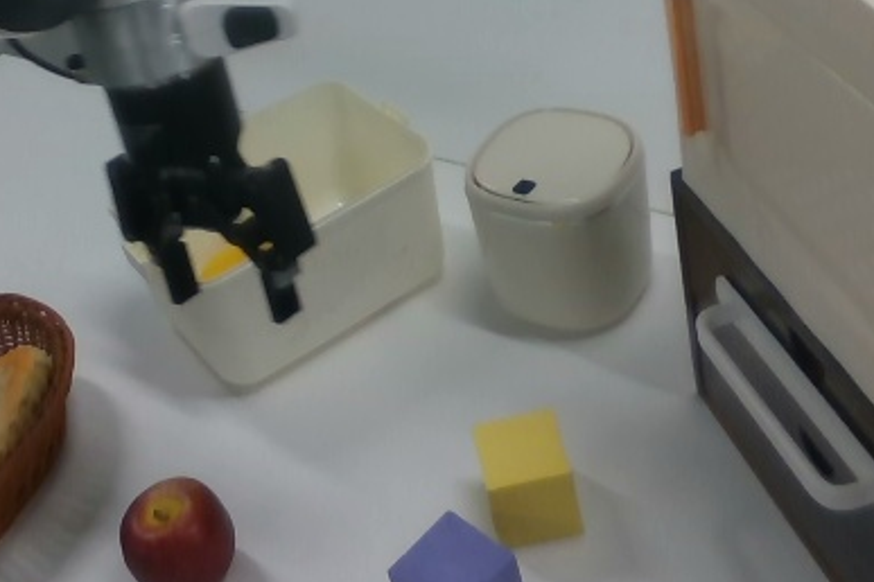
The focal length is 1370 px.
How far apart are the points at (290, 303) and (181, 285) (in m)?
0.100
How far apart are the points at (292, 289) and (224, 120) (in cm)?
11.2
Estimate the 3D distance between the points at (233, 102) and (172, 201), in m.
0.077
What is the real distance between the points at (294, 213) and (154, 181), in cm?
10.1
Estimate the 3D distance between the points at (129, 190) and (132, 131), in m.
0.088
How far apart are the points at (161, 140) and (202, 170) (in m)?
0.036
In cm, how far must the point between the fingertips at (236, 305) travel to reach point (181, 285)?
4.5
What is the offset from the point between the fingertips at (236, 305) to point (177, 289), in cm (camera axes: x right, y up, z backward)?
-4.0, 0.8, -2.0
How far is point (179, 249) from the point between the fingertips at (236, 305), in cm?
5.5
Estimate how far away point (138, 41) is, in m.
0.769
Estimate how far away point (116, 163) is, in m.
0.872
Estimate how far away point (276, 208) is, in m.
0.798
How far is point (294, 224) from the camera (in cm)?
81.6
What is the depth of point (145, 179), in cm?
85.9
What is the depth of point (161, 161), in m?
0.802
